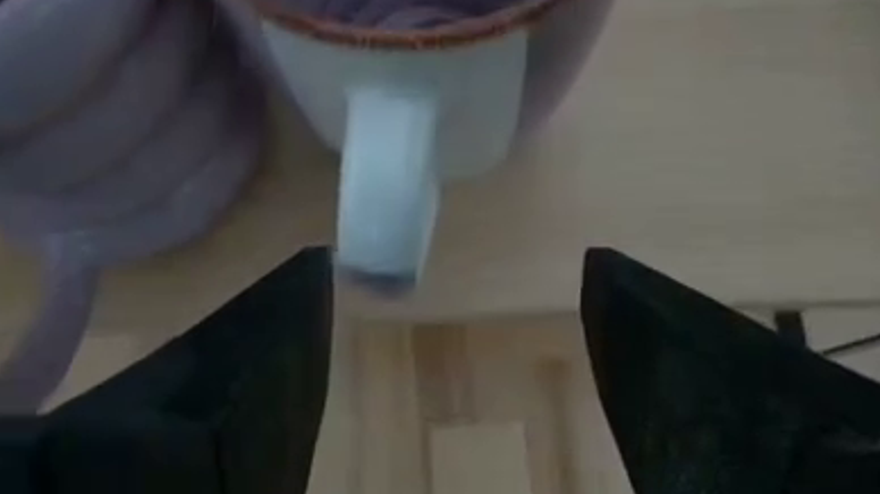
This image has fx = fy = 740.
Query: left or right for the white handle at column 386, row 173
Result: Left
